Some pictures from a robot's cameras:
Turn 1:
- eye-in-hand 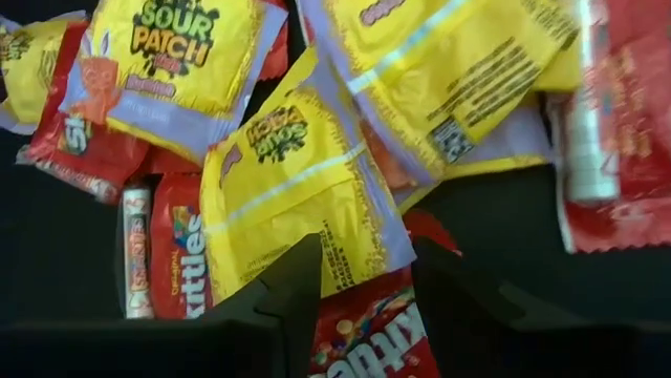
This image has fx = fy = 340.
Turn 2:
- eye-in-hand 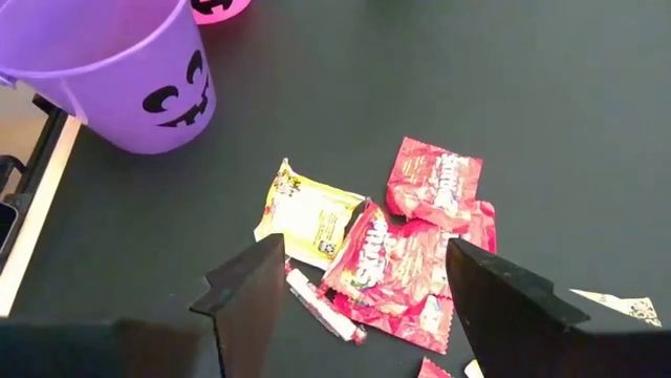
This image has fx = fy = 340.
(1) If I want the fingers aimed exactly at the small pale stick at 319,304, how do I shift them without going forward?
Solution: 25 millimeters left and 106 millimeters down in the tool frame.
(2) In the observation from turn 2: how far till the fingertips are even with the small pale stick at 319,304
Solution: Around 102 millimeters to go.
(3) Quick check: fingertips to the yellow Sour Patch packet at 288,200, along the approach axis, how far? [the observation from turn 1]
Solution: Close to 13 millimeters.
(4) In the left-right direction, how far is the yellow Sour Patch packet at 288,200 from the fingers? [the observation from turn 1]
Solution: About 28 millimeters left.
